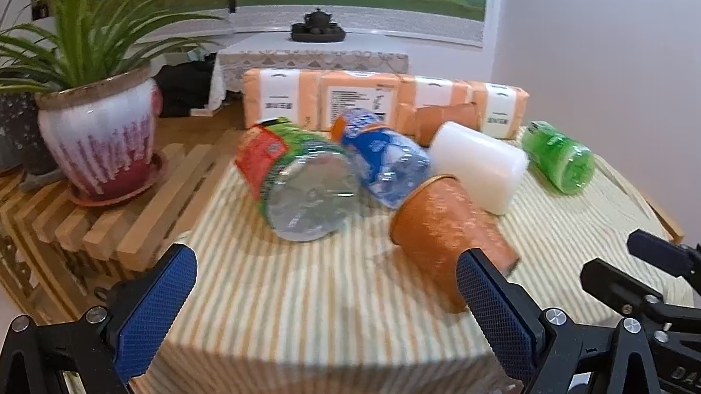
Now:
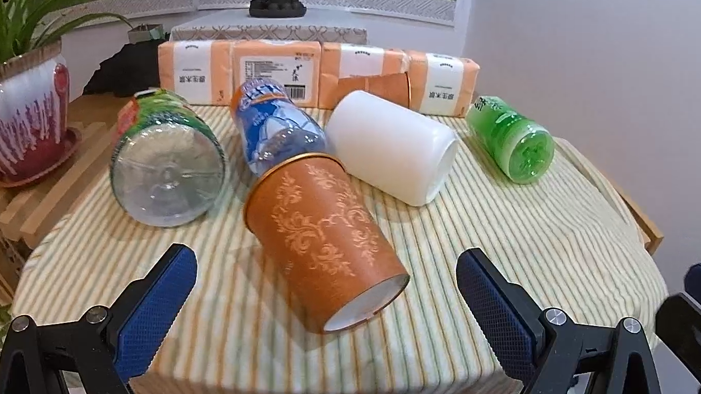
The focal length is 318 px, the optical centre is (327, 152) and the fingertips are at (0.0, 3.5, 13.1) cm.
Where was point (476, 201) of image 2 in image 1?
[539, 209]
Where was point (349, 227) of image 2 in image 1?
[484, 227]
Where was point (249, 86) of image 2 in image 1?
[351, 116]
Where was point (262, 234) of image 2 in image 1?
[408, 239]
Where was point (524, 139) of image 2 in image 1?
[572, 158]
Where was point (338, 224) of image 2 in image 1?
[476, 225]
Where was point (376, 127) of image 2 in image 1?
[469, 153]
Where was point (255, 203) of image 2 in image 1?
[405, 215]
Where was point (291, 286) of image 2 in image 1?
[427, 280]
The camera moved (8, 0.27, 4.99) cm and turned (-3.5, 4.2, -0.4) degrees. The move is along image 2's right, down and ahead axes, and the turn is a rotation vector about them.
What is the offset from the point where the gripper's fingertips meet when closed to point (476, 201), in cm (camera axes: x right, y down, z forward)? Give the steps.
In image 1: (539, 209)
Lens distortion: too large to triangulate
Estimated depth ~ 27.1 cm
Right of the camera ~ 14.0 cm
Down from the camera ~ 4.5 cm
Offset = (right, down, depth) - fingertips = (14.0, 4.5, 27.1) - (0.0, 3.5, 13.1) = (14.0, 1.0, 14.0) cm
Between the fingers? no
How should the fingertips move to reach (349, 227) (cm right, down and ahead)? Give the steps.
In image 1: (484, 227)
Lens distortion: too large to triangulate
Estimated depth ~ 15.2 cm
Right of the camera = (x - centre x) * depth / focal length = (349 - 327) * 15.2 / 318 = 1.1 cm
Down from the camera = (y - centre y) * depth / focal length = (227 - 152) * 15.2 / 318 = 3.6 cm
Offset = (right, down, depth) - fingertips = (1.1, 3.6, 15.2) - (0.0, 3.5, 13.1) = (1.1, 0.1, 2.1) cm
Between the fingers? no
